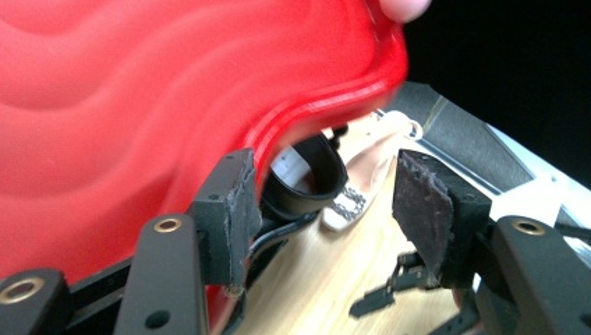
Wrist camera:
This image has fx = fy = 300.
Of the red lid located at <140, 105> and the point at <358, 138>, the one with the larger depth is the point at <358, 138>.
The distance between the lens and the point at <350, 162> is 20 inches.
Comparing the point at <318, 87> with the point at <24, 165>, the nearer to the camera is the point at <24, 165>.
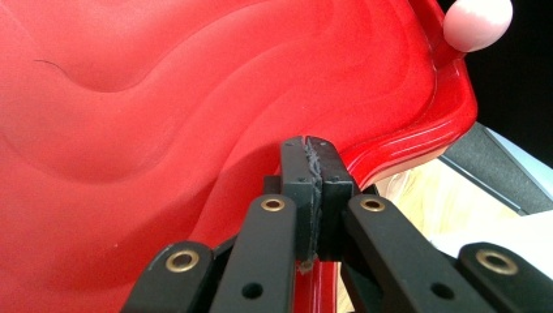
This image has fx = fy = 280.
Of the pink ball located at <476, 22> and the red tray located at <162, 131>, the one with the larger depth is the pink ball.
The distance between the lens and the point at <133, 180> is 4 inches.
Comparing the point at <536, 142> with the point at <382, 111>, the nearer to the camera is the point at <382, 111>.
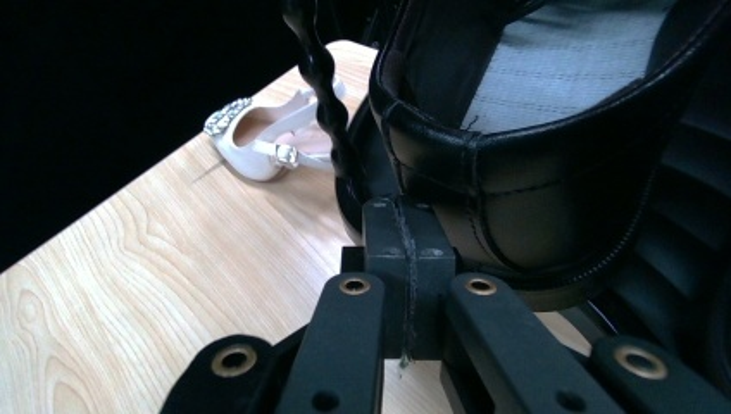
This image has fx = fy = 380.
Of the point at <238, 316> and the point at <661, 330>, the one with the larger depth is the point at <238, 316>.
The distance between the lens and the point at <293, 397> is 2 inches.
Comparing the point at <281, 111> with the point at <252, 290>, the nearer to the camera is the point at <252, 290>.
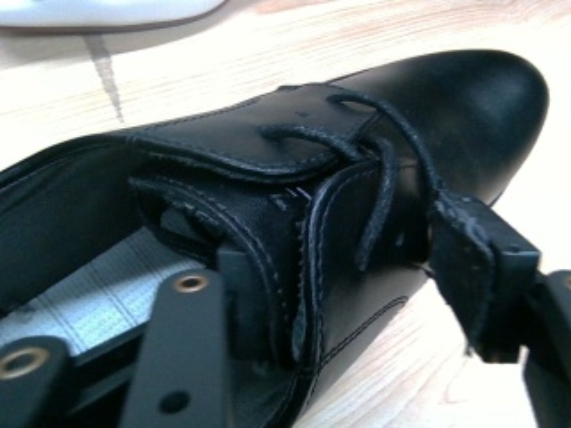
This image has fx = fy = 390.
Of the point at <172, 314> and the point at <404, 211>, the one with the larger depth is the point at <404, 211>.
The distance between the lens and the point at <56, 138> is 7 inches.
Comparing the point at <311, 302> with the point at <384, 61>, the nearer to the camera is the point at <311, 302>.
